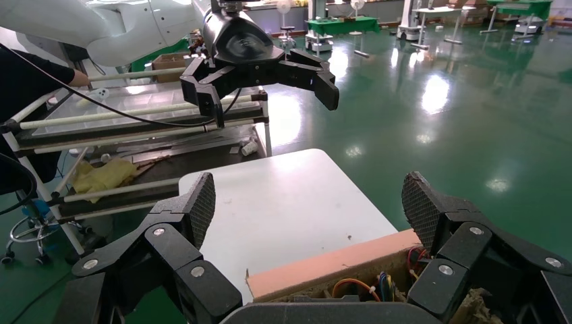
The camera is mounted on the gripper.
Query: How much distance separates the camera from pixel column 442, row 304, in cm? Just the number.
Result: 7
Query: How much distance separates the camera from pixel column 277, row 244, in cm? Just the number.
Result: 89
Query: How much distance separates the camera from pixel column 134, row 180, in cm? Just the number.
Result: 159
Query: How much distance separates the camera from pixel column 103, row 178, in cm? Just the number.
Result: 147
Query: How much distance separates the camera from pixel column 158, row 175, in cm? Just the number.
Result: 161
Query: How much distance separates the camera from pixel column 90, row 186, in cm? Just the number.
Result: 144
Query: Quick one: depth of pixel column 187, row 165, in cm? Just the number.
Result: 169
